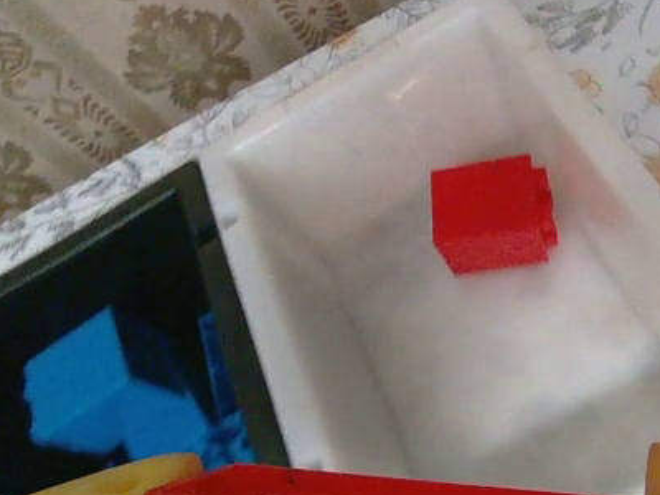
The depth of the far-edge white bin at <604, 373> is 21.7 cm.
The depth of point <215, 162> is 23.1 cm.
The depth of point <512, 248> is 23.2 cm.
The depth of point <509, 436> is 22.4 cm.
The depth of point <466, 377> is 23.9 cm.
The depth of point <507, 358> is 23.5 cm.
